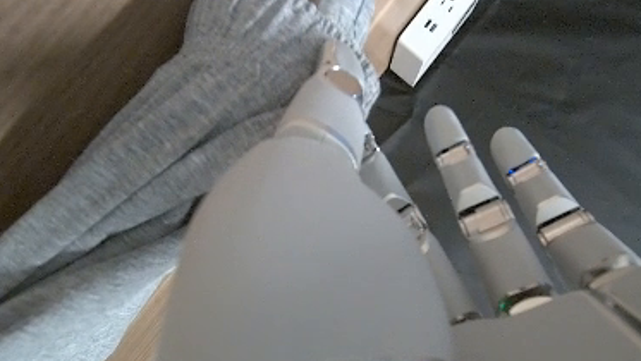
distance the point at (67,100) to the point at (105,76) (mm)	16
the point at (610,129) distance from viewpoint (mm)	507
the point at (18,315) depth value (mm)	140
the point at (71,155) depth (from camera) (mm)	167
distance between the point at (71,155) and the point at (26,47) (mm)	50
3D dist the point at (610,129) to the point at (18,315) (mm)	635
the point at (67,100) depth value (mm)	151
